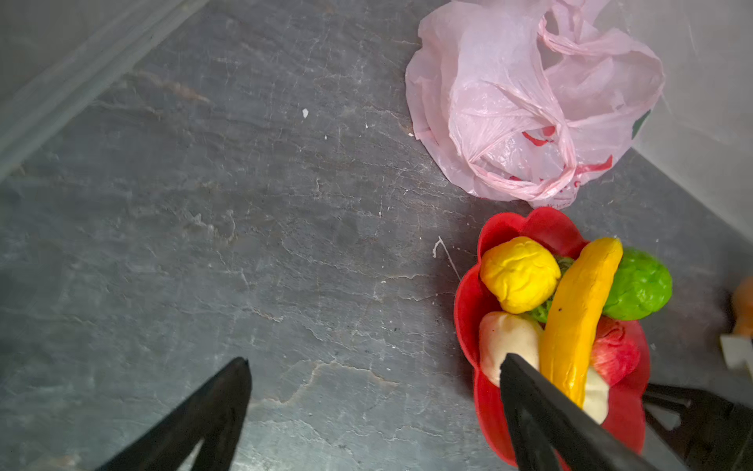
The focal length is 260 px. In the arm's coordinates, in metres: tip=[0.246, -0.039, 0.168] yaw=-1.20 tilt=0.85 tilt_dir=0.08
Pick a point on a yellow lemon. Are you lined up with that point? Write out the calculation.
Yellow lemon: at (521, 273)
Spot straight below the gripper: (315, 345)
Gap right in the image ~ 0.175 m
Gap up in the image ~ 0.058 m
Image right, in the arm's axes = (cos(yaw), sin(yaw)) = (cos(-1.20), sin(-1.20)) = (0.362, -0.932)
Image up, in the arm's axes = (-sin(yaw), cos(yaw)) = (0.932, 0.362)
Move = gap right * image right + gap up * image up = 0.175 * (0.362, -0.932) + 0.058 * (0.932, 0.362) = (0.117, -0.142) m
New position = tip + move = (0.246, -0.039) + (0.117, -0.142) = (0.363, -0.181) m
Length of the move = sqrt(0.117**2 + (-0.142)**2) = 0.184 m
Lined up (within 0.02 m)? 0.184 >= 0.02, so no
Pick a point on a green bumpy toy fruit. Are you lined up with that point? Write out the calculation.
Green bumpy toy fruit: at (641, 287)
Spot straight below the gripper: (315, 345)
Gap right in the image ~ 0.290 m
Gap up in the image ~ 0.047 m
Image right, in the arm's axes = (cos(yaw), sin(yaw)) = (cos(-1.20), sin(-1.20)) = (0.362, -0.932)
Image up, in the arm's axes = (-sin(yaw), cos(yaw)) = (0.932, 0.362)
Move = gap right * image right + gap up * image up = 0.290 * (0.362, -0.932) + 0.047 * (0.932, 0.362) = (0.149, -0.253) m
New position = tip + move = (0.246, -0.039) + (0.149, -0.253) = (0.395, -0.292) m
Length of the move = sqrt(0.149**2 + (-0.253)**2) = 0.294 m
Lined up (within 0.02 m)? 0.294 >= 0.02, so no
